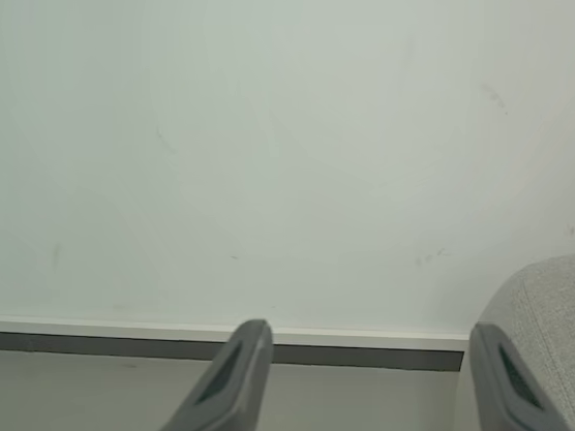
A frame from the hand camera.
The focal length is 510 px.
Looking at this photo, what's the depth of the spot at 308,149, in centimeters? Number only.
69.2
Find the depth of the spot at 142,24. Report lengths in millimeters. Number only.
683
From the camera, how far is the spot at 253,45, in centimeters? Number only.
66.1
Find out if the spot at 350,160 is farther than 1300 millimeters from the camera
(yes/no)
No.
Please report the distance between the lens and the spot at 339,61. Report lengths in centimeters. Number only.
64.2
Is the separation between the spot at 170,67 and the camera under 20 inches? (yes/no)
No.
